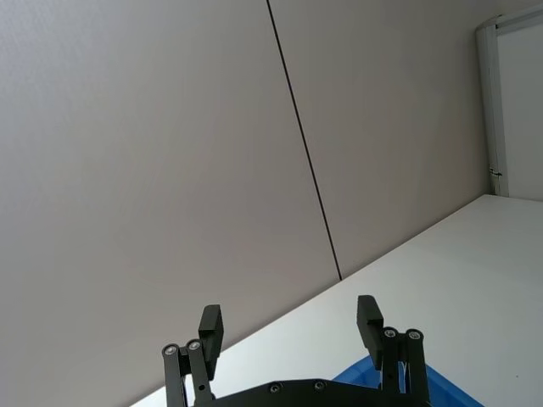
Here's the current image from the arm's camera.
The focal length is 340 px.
What's the range from the camera to point (x=418, y=259)?
Answer: approximately 591 mm
What's the range from the camera to point (x=444, y=392)?
Answer: approximately 289 mm
What's the range from the camera to point (x=389, y=246)?
Answer: approximately 650 mm
What's the range from the camera to point (x=478, y=176)?
Answer: approximately 733 mm
What's the range from the camera to point (x=164, y=16)?
Answer: approximately 420 mm
What's the range from the camera to point (x=359, y=141)?
Answer: approximately 579 mm
What's the range from the camera to point (x=188, y=334)?
Answer: approximately 494 mm
How far is point (x=478, y=176) located from point (x=188, y=334)?
Answer: approximately 673 mm
